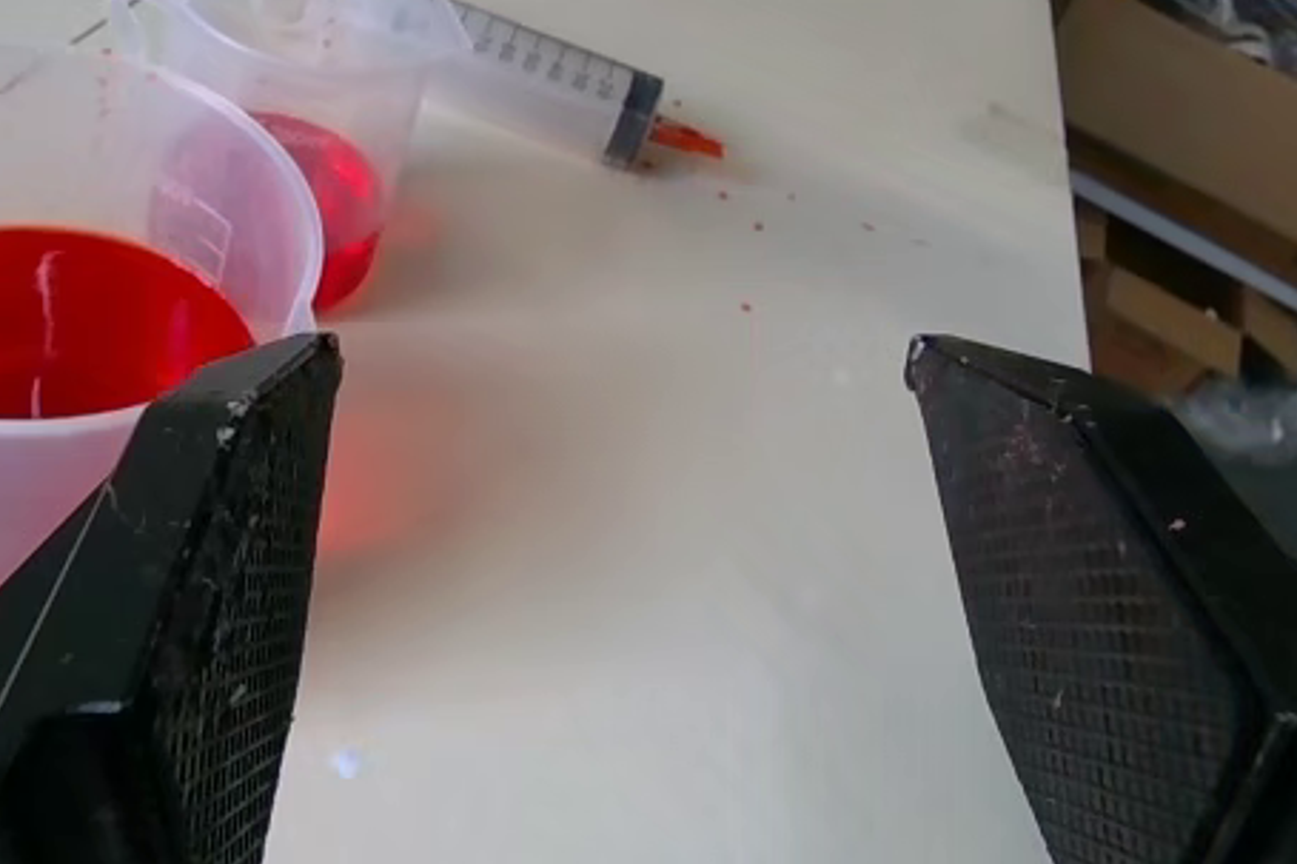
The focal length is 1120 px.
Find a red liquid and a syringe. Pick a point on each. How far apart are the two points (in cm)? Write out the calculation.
Red liquid: pixel (346, 189), depth: about 30.8 cm
Syringe: pixel (525, 78), depth: about 42.3 cm
Difference across the image: about 7.2 cm
Depth difference = 42.3 - 30.8 = 11.5 cm
Straight-line distance = sqrt(difference across the image^2 + depth difference^2) = sqrt(7.2^2 + 11.5^2) = 13.6 cm
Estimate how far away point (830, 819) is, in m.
0.26
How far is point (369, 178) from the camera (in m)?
0.31
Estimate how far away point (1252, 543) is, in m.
0.07
